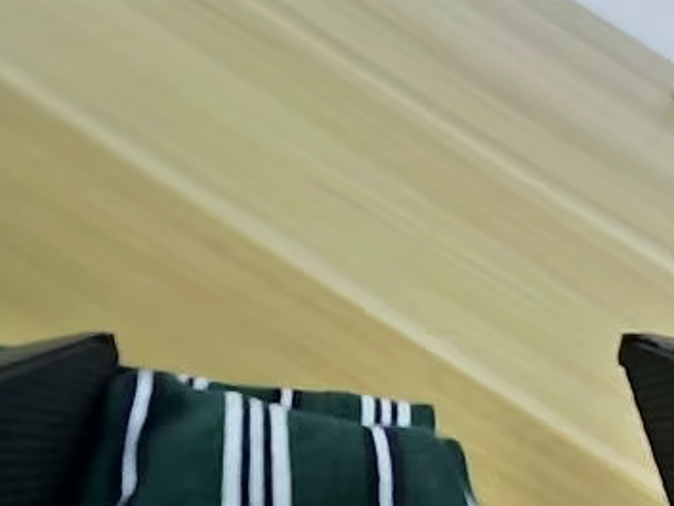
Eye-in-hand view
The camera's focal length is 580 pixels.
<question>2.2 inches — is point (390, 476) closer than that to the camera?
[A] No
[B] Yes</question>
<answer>A</answer>
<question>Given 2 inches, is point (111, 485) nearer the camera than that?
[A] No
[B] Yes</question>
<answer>A</answer>
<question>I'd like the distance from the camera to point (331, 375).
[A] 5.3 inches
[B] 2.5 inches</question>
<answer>A</answer>
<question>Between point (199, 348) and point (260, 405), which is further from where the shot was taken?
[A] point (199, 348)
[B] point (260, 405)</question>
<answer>A</answer>
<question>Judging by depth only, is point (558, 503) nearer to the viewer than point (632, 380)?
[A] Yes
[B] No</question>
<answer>B</answer>
